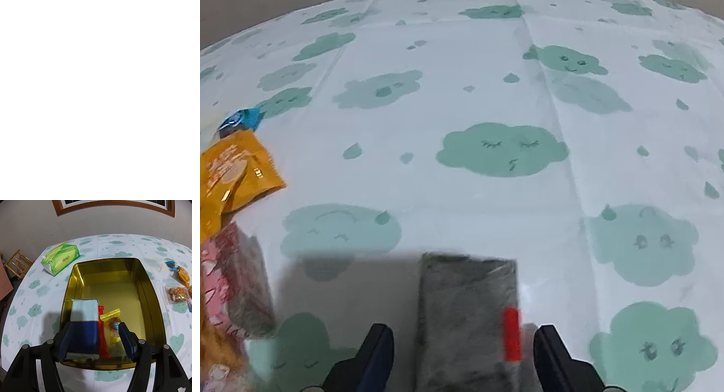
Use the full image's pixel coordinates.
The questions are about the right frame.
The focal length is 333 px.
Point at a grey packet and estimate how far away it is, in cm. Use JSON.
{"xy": [468, 340], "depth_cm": 10.5}
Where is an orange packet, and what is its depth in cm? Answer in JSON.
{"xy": [223, 182], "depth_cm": 15.7}
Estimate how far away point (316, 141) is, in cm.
20.0
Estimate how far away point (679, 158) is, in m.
0.172
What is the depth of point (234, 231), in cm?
13.0
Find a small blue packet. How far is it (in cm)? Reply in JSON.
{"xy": [239, 121], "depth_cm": 19.7}
